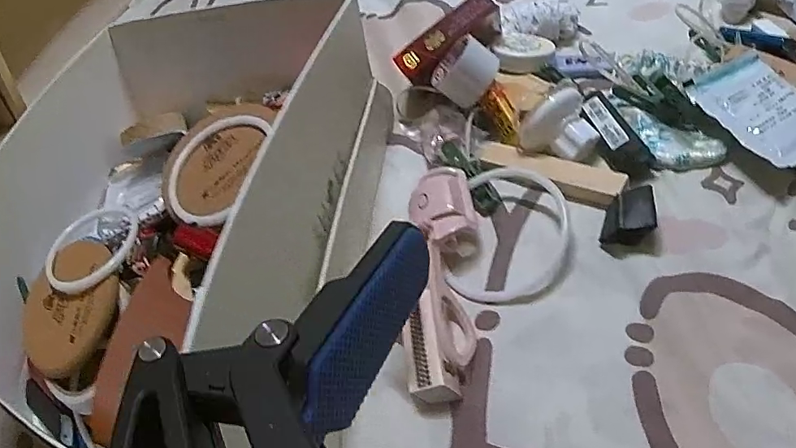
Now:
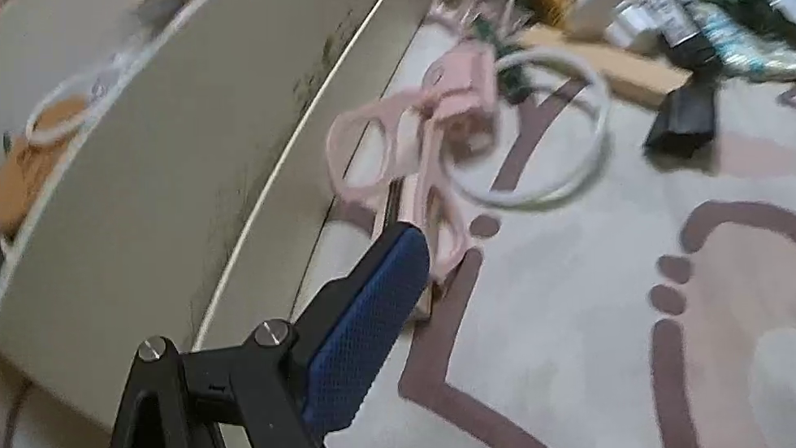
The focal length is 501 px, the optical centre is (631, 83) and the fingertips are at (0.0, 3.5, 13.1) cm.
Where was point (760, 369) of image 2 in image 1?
[718, 396]
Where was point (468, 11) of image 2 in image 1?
[434, 134]
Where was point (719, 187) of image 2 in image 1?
[664, 265]
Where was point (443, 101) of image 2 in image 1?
[435, 223]
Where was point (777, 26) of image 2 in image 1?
[695, 119]
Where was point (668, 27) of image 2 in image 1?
[605, 134]
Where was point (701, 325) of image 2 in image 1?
[667, 371]
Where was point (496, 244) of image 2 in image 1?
[500, 333]
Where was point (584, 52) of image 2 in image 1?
[537, 164]
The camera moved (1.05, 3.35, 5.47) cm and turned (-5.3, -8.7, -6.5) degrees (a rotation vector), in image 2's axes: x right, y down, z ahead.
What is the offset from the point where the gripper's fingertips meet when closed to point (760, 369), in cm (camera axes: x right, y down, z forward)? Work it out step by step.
Match in image 1: (718, 396)
Lens distortion: too large to triangulate
Depth by eye ≈ 14.3 cm
Right of the camera ≈ 4.3 cm
Down from the camera ≈ 9.5 cm
From the fingertips = (right, down, depth) - fingertips = (4.3, 9.5, 14.3) - (0.0, 3.5, 13.1) = (4.3, 6.0, 1.2) cm
Is that point where the fingertips would close? no
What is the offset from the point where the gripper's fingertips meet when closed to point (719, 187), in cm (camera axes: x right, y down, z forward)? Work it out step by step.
Match in image 1: (664, 265)
Lens distortion: too large to triangulate
Depth by eye ≈ 20.5 cm
Right of the camera ≈ 3.7 cm
Down from the camera ≈ 4.4 cm
From the fingertips = (right, down, depth) - fingertips = (3.7, 4.4, 20.5) - (0.0, 3.5, 13.1) = (3.7, 0.9, 7.4) cm
Is that point where the fingertips would close? no
